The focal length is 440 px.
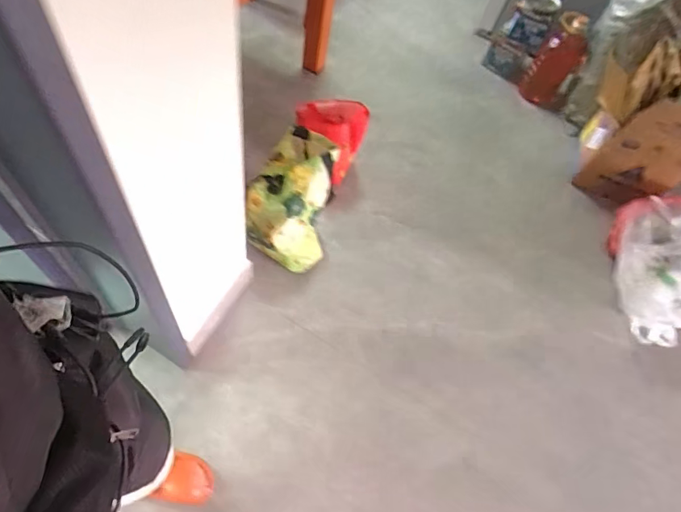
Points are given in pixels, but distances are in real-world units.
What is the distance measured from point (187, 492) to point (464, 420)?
0.753 meters

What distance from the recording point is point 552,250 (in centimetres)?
165.7

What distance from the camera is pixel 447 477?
1.188 metres

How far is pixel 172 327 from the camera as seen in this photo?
0.986m

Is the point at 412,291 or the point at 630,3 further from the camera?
the point at 630,3

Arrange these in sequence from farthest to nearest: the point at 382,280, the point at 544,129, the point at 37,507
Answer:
the point at 544,129 > the point at 382,280 > the point at 37,507

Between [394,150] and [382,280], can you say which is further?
[394,150]

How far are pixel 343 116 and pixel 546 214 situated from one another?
32.31 inches

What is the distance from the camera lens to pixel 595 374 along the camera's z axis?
1.406 meters

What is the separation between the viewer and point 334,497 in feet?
3.726

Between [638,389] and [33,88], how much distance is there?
1.611 meters

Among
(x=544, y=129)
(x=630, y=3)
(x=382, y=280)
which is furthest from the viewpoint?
(x=544, y=129)

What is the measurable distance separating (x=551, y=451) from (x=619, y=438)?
0.207m

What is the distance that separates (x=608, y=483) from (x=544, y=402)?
226 mm

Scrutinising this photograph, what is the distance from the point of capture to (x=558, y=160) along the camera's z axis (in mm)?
1858

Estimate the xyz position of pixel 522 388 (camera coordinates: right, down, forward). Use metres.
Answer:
(0.503, 0.374, 1.339)

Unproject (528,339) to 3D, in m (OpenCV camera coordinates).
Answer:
(0.554, 0.252, 1.429)

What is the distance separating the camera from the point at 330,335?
1.337 meters

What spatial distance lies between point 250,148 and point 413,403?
1.199m

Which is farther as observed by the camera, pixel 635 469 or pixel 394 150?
pixel 394 150

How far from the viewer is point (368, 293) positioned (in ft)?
4.675

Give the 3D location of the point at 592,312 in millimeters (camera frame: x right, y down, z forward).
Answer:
(792, 180, 1543)

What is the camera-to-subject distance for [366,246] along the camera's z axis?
1539 mm
